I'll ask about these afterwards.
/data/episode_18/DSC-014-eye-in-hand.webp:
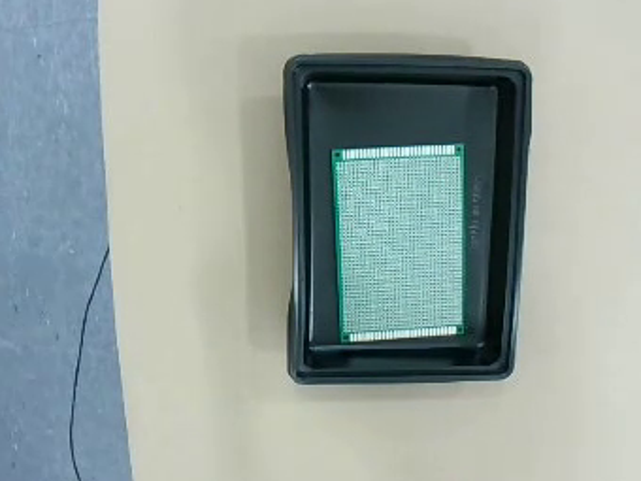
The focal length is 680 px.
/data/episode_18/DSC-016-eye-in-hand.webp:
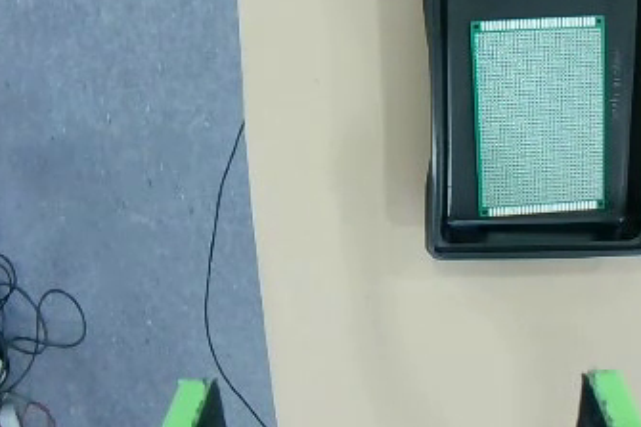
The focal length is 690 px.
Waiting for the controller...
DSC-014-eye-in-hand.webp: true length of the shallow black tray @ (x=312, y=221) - 7.5 inches.
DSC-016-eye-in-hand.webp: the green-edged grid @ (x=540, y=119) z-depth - 16.0 inches.
